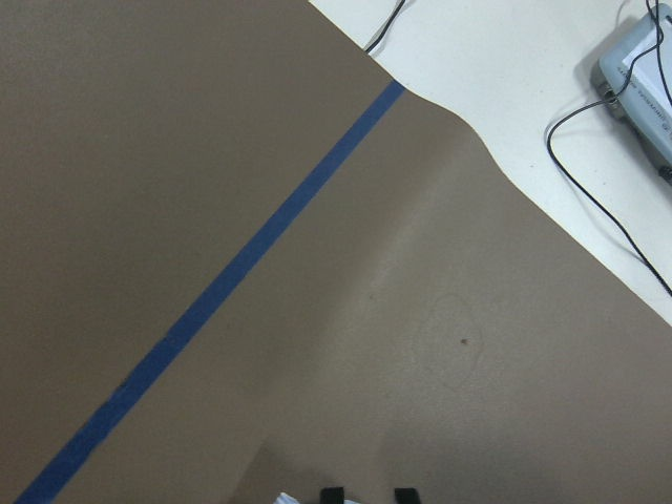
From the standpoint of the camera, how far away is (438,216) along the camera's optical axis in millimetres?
292

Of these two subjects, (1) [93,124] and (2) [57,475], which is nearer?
(2) [57,475]

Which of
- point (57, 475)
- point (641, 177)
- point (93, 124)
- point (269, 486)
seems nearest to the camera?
point (57, 475)

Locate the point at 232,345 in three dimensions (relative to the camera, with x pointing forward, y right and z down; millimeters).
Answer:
(223, -47, 42)

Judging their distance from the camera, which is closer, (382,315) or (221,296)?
(221,296)

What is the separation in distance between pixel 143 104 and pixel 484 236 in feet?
0.677

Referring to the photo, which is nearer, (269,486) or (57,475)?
(57,475)

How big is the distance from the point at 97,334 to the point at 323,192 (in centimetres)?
13.1

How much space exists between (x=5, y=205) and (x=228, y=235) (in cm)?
9.4

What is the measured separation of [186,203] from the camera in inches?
9.32

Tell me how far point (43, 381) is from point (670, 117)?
0.653 meters

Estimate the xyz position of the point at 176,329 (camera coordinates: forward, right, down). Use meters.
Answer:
(0.217, -0.071, 0.033)

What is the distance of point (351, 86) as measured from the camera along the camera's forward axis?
300 mm

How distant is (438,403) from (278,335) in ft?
0.299

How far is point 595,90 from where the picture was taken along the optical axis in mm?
581

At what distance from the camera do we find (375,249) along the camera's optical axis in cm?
26.8

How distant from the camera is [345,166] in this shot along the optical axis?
0.279 metres

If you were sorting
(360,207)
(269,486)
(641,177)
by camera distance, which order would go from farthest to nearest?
(641,177) > (360,207) > (269,486)

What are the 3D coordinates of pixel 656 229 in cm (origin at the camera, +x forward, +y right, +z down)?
(54.0, 35.5, -2.8)

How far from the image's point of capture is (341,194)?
10.68 inches

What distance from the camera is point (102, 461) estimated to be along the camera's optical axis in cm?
19.0

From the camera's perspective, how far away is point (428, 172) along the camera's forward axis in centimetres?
29.9

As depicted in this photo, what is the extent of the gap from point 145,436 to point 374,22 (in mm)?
429
